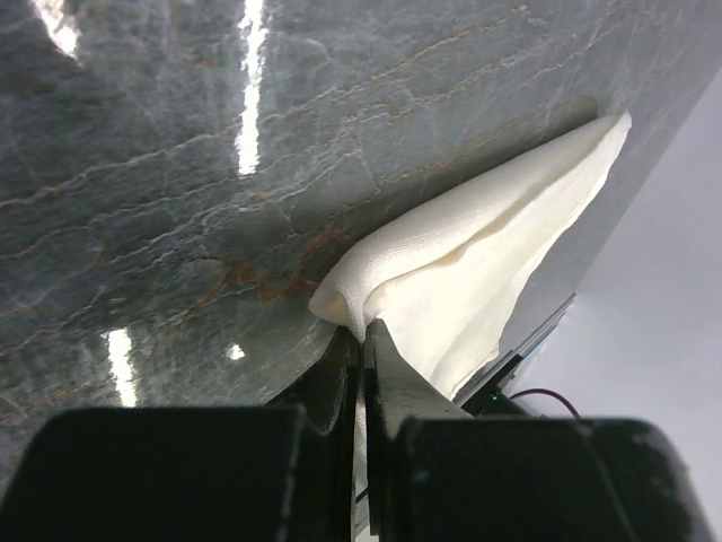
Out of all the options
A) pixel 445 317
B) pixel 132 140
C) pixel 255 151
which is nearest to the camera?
pixel 132 140

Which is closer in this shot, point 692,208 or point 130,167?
point 130,167

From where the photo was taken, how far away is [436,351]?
250 mm

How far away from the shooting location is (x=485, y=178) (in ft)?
0.606

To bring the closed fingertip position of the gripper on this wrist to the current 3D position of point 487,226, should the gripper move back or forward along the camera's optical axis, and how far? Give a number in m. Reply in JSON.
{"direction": "forward", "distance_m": 0.039}

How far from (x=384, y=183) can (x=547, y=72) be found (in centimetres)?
9.7

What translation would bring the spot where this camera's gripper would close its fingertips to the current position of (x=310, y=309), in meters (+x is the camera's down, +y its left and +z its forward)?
(-0.006, 0.017, 0.001)

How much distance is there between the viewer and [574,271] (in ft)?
1.958

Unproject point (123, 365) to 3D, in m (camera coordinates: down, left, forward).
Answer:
(0.022, 0.058, 0.104)

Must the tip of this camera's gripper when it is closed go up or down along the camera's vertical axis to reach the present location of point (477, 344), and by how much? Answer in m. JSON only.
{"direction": "down", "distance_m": 0.039}

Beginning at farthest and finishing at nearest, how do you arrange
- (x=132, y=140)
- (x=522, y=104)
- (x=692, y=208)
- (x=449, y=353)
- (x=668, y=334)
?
(x=668, y=334) > (x=692, y=208) > (x=449, y=353) > (x=522, y=104) > (x=132, y=140)

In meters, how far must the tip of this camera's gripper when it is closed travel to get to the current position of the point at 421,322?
0.058

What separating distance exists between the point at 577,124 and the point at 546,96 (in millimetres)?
66

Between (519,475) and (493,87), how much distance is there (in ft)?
0.499

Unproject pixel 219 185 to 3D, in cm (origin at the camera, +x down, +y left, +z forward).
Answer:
(-1.9, 3.2, 9.5)

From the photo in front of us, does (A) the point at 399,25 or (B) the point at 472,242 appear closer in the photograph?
(A) the point at 399,25

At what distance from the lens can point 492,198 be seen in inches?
7.17

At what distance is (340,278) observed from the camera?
0.457ft

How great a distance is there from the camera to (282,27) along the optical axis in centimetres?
8.5

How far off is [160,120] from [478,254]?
151 millimetres

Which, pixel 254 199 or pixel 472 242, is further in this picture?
pixel 472 242

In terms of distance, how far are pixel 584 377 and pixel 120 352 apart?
2.809 ft

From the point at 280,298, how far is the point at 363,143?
0.052m

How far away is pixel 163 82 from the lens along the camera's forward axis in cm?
7.5

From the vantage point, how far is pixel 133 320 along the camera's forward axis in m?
0.099

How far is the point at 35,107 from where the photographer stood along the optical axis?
6.4 centimetres

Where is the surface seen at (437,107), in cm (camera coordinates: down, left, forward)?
(-5.2, -2.2, 13.8)
